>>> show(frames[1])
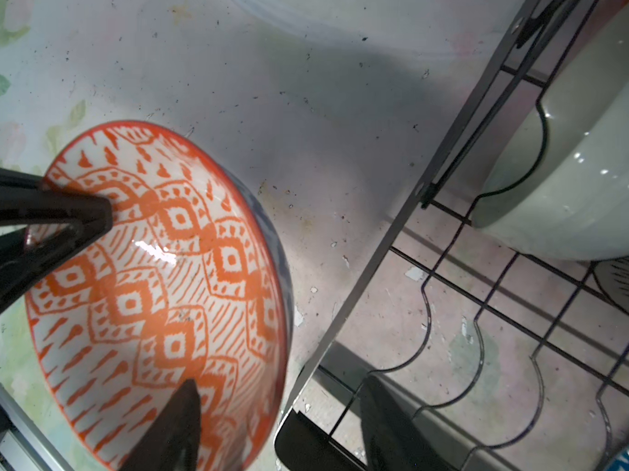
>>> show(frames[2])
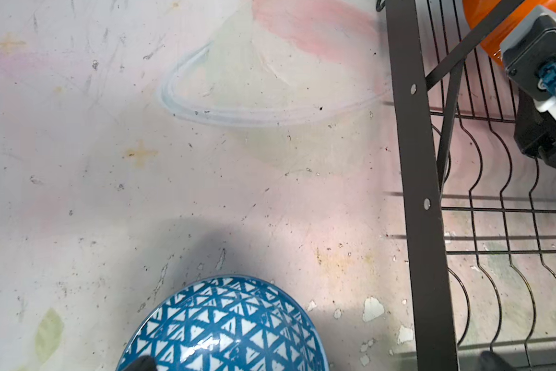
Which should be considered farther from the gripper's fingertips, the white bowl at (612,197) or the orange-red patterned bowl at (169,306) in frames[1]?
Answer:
The white bowl.
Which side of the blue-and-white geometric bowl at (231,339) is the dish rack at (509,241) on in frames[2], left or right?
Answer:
Right.
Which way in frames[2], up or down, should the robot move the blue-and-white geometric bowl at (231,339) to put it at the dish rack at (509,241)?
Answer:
Up.
